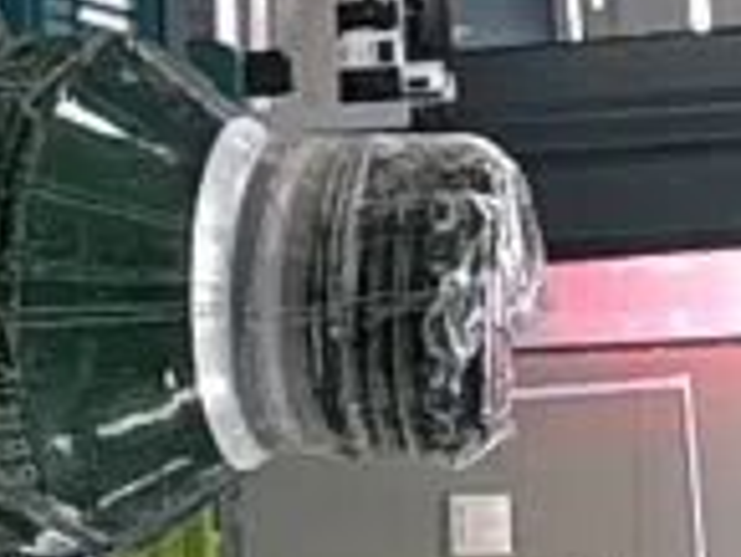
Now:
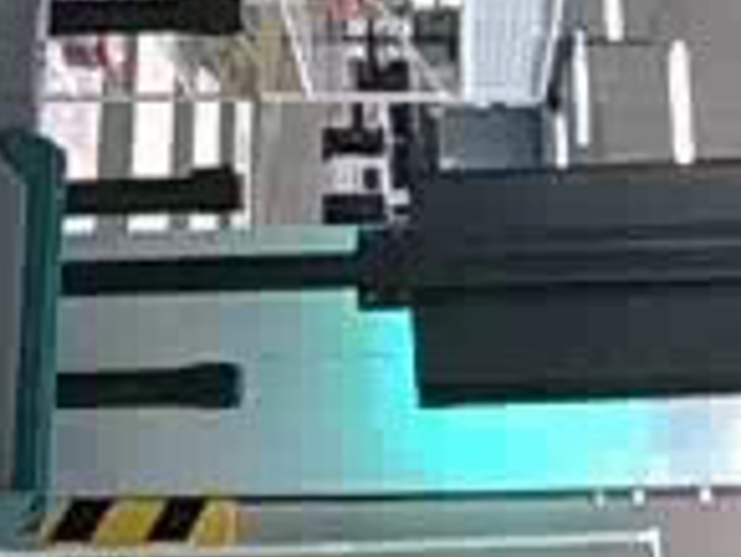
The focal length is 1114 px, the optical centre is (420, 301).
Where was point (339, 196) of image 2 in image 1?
[355, 71]
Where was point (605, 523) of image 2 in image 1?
[640, 372]
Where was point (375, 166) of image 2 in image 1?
[389, 38]
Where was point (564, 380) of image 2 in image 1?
[603, 239]
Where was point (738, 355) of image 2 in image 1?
out of view
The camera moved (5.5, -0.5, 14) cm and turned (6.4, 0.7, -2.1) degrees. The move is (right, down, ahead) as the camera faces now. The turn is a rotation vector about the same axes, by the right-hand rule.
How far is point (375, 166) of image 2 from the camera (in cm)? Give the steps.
In image 1: (389, 38)
Lens distortion: small
With the camera's turn undone = (389, 38) rotated by (-6.4, -0.7, 2.1) degrees = (383, 165)
Parallax in x = 383 - 375 = 8 px, too small to triangulate
Depth ≈ 982.1 cm
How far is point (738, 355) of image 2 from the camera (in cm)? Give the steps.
In image 1: out of view, so can't triangulate
Depth ≈ 154.8 cm
